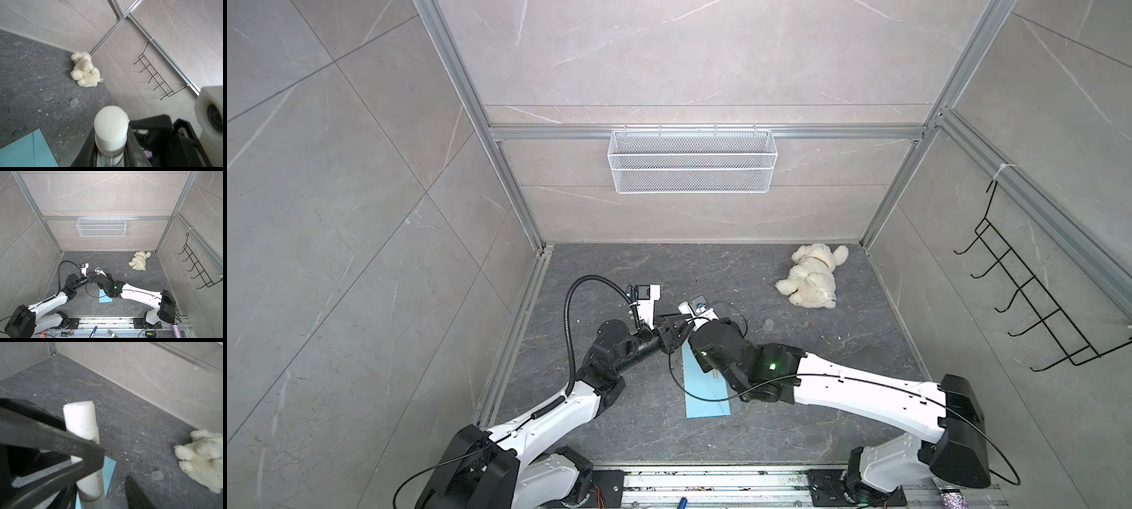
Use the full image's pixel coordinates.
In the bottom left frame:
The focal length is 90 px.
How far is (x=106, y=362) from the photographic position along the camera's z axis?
522 millimetres

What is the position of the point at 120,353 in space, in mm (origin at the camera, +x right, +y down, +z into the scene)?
(40, -337, 475)

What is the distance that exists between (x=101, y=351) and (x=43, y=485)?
60.0cm

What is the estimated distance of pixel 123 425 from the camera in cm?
42.3

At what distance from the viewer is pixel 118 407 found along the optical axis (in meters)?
0.466

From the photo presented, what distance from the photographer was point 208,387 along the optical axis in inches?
17.71

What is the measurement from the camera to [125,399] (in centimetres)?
50.9

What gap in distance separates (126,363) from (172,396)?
0.289m

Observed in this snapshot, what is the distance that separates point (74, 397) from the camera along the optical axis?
1.374 feet

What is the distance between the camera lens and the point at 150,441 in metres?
0.422

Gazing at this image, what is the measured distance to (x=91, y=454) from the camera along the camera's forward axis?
62 millimetres

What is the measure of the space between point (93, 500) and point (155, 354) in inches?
21.18

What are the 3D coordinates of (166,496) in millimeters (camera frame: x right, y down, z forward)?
(178, 220, 331)

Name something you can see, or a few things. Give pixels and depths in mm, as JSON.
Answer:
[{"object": "white plastic glue stick", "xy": [80, 420], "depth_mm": 63}]

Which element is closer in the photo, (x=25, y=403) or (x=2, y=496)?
(x=2, y=496)

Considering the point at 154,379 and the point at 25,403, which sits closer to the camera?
the point at 25,403

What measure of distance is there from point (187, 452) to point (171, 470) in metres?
0.084

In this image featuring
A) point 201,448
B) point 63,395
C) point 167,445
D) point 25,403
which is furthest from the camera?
point 167,445
